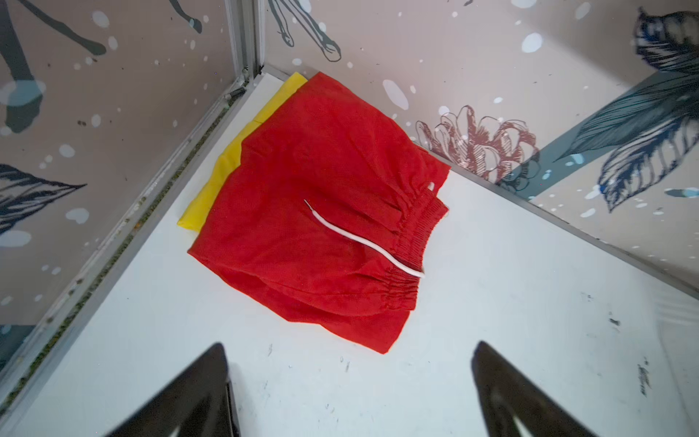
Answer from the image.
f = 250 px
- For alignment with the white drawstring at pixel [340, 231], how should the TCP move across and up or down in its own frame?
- 0.5 cm left, 6.5 cm down.
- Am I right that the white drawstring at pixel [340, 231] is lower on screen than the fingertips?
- Nope.
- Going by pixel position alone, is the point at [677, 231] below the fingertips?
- Nope.
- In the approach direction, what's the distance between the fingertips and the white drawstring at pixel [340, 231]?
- 19.7 cm.
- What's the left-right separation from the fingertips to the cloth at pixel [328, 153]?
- 2.0 cm left.
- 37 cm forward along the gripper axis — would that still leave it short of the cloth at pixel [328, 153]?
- Nope.
